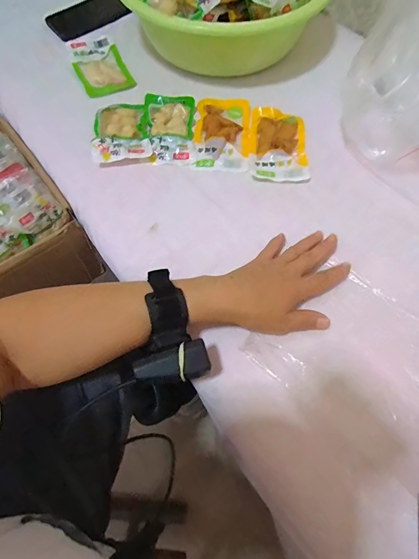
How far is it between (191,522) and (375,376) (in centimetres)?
62.1

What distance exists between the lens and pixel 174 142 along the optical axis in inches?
19.33

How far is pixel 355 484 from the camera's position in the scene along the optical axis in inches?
12.27

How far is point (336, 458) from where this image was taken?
32.1 cm

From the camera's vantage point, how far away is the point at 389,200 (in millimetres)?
449

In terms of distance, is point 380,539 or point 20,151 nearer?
point 380,539

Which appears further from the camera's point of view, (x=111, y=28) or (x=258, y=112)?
(x=111, y=28)

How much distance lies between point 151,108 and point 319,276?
0.356 metres

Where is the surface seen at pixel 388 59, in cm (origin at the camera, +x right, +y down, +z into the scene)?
(24.3, -30.0, 47.0)

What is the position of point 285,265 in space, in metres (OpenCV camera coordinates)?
(0.084, -0.015, 0.381)

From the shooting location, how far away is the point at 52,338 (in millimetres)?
282

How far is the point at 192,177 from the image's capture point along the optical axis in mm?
472

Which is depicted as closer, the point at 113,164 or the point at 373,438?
the point at 373,438

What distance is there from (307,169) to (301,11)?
9.13 inches

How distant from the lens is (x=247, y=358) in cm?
35.4

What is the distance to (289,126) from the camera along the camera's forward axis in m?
0.509

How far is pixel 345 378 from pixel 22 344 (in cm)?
29.8

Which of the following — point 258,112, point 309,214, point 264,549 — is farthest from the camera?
point 264,549

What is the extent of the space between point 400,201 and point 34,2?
83.3 cm

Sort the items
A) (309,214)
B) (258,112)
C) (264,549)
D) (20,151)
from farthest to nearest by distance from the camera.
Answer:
(264,549)
(20,151)
(258,112)
(309,214)

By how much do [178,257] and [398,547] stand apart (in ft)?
1.126

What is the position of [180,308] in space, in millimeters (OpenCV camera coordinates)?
(-27, 27, 320)

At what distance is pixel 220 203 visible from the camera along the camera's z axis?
447 mm
